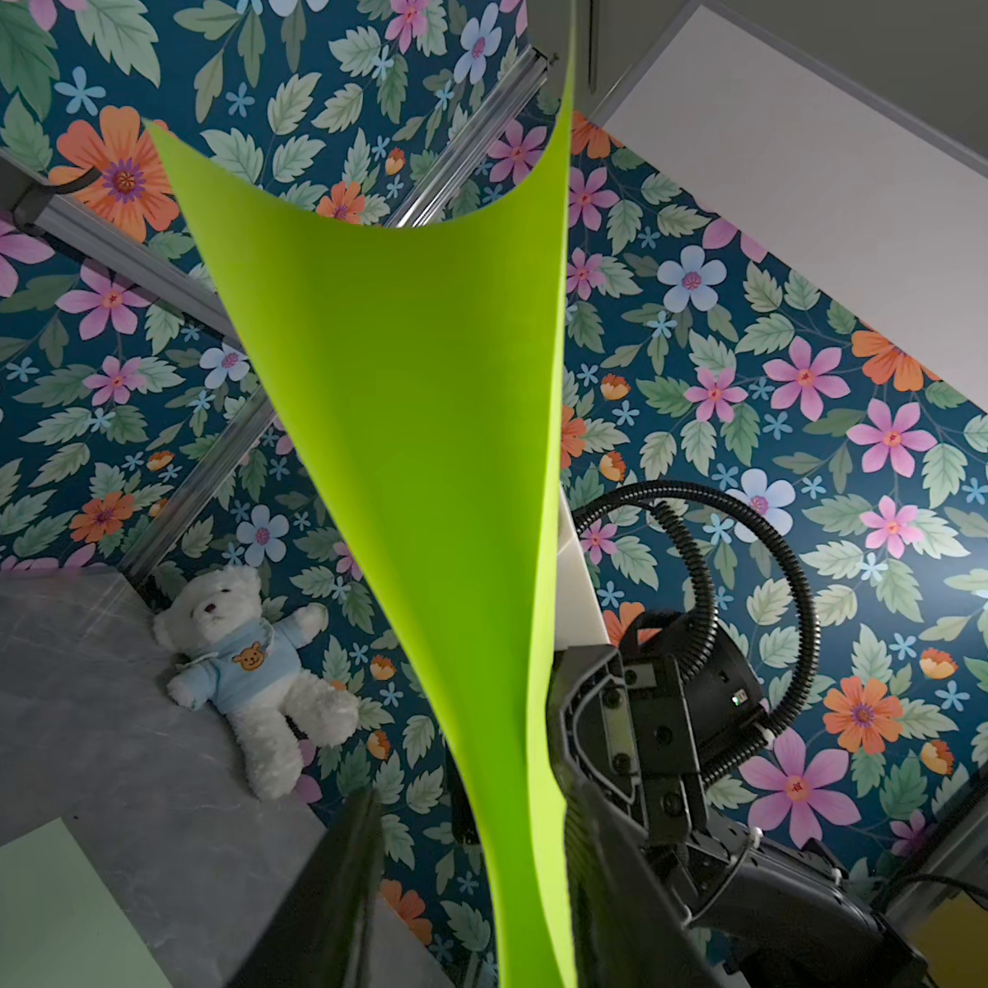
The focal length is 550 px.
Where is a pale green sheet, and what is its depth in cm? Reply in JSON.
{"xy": [16, 920], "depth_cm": 43.1}
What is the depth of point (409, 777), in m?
0.806
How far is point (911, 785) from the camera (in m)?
0.670
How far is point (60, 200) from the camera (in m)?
0.436
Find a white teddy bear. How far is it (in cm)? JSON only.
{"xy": [247, 673], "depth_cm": 75.1}
